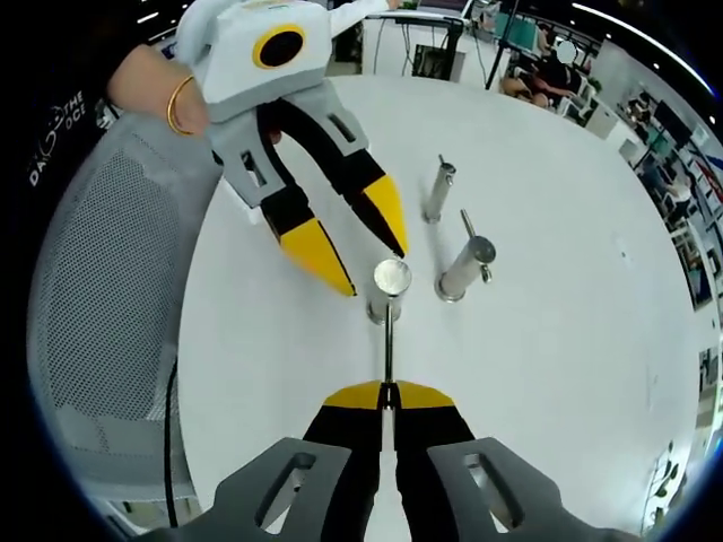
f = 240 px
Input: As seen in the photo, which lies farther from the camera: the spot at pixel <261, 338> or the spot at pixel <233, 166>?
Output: the spot at pixel <261, 338>
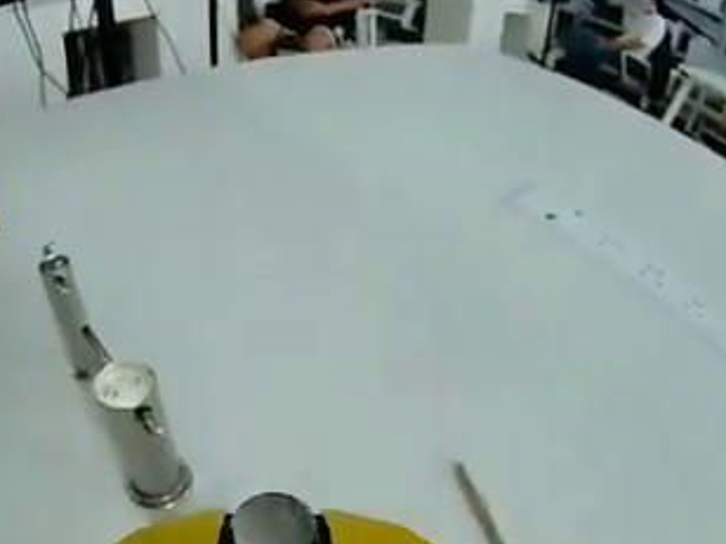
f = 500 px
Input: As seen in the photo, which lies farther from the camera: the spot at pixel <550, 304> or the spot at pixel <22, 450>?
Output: the spot at pixel <550, 304>
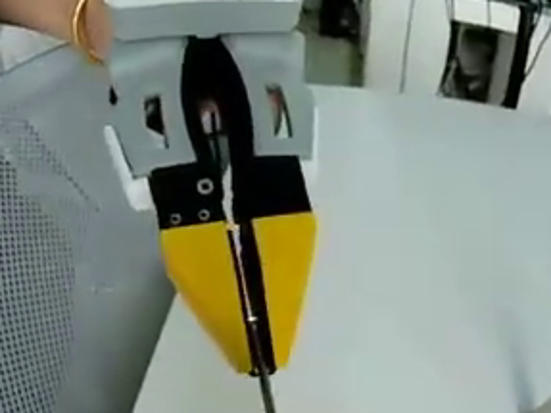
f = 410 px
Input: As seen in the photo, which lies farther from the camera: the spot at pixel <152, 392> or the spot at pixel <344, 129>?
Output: the spot at pixel <344, 129>
